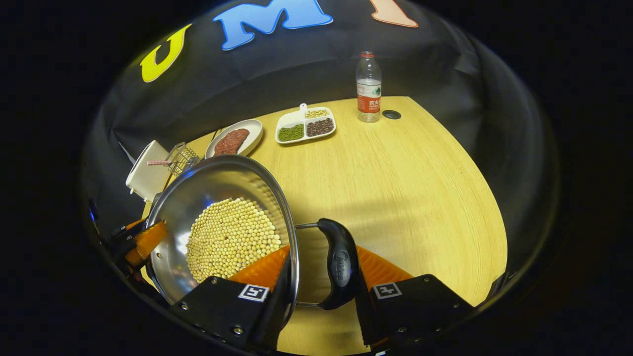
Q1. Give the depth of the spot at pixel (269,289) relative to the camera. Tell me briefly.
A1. Roughly 0.064 metres from the viewpoint.

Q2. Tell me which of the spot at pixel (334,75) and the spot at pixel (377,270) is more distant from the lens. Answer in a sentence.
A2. The more distant is the spot at pixel (334,75).

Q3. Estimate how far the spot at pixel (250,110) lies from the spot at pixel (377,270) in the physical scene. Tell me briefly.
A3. approx 0.571 metres

